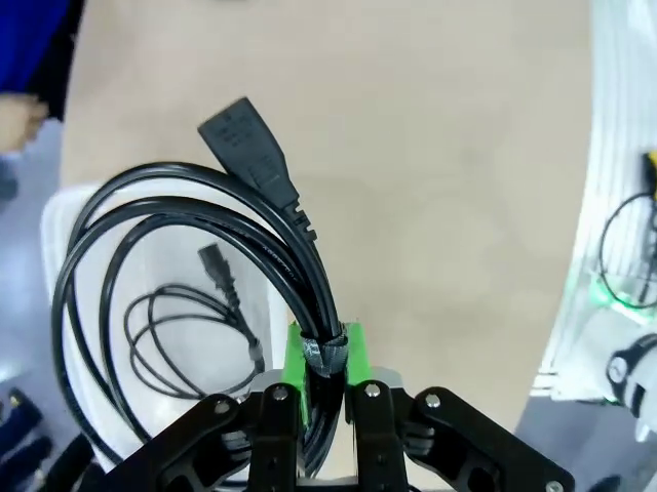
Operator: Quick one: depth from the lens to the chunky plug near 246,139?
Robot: about 0.127 m
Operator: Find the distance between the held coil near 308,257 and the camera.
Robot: about 0.127 m
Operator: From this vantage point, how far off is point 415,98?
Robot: about 0.329 m
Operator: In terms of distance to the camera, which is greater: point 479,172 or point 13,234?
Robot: point 13,234
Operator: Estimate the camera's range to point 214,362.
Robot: about 0.389 m
